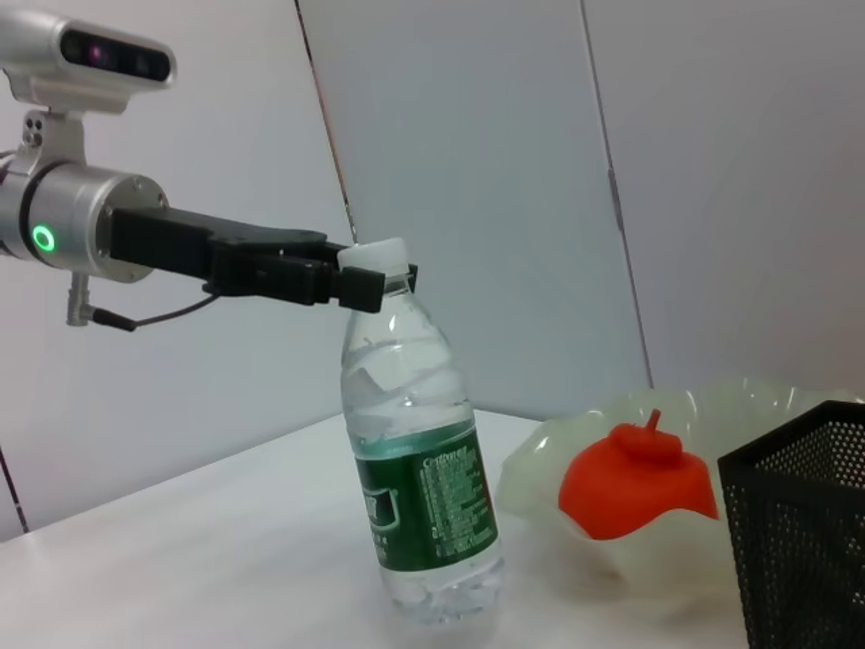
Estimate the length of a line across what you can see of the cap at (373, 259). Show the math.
True size ≈ 3.5 cm
Edges: (338, 263), (407, 256)
Size in pixels = √((407 − 338)² + (263 − 256)²) = 69 px
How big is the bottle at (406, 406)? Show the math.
True size ≈ 20.0 cm
Edges: (369, 244), (456, 620)
Size in pixels = √((456 − 369)² + (620 − 244)²) = 386 px
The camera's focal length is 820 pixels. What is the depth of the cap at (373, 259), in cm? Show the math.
Depth = focal length × true size / size in pixels = 820 × 3.5 / 69 = 41.6 cm
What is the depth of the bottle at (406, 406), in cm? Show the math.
Depth = focal length × true size / size in pixels = 820 × 20.0 / 386 = 42.5 cm
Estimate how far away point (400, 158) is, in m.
0.827
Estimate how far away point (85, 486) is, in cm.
80.6
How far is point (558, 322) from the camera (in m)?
0.696
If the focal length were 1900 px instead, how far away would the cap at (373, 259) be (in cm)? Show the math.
Depth = focal length × true size / size in pixels = 1900 × 3.5 / 69 = 96.4 cm
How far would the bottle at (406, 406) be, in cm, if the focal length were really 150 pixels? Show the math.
Depth = focal length × true size / size in pixels = 150 × 20.0 / 386 = 7.8 cm
